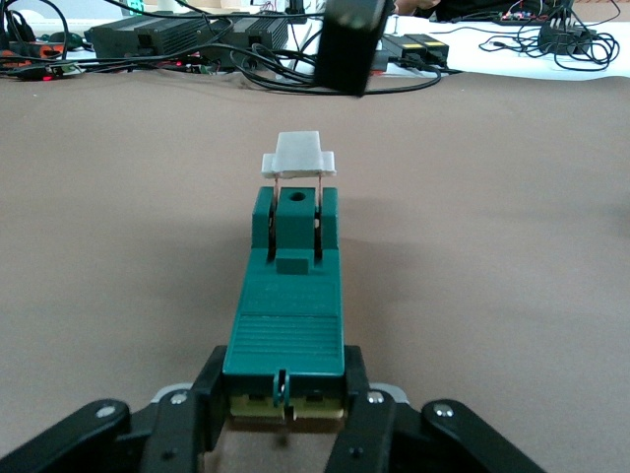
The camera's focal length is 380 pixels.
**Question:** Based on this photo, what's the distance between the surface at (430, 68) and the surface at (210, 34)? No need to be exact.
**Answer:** approx. 35 centimetres

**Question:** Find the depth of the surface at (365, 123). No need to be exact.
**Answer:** approx. 41 centimetres

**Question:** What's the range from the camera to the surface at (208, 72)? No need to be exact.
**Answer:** approx. 58 centimetres

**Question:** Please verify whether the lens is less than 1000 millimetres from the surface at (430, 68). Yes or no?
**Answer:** yes

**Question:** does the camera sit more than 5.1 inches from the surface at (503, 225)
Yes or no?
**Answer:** yes

